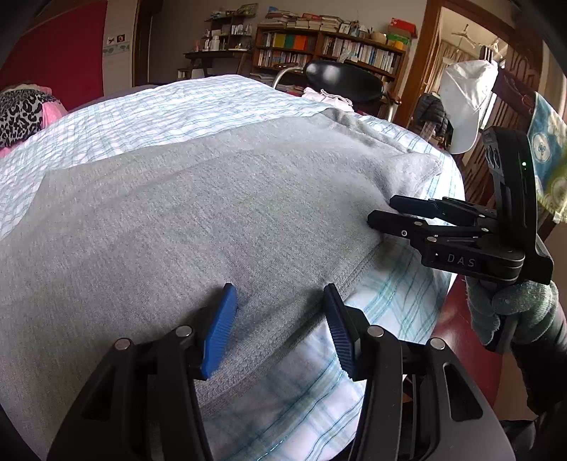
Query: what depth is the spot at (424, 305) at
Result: 15 centimeters.
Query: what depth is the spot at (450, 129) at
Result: 267 centimeters.
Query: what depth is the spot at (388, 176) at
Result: 23 centimeters.
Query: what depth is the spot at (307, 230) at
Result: 15 centimeters.
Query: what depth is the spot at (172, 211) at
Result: 14 centimeters.
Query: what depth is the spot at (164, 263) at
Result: 11 centimeters.
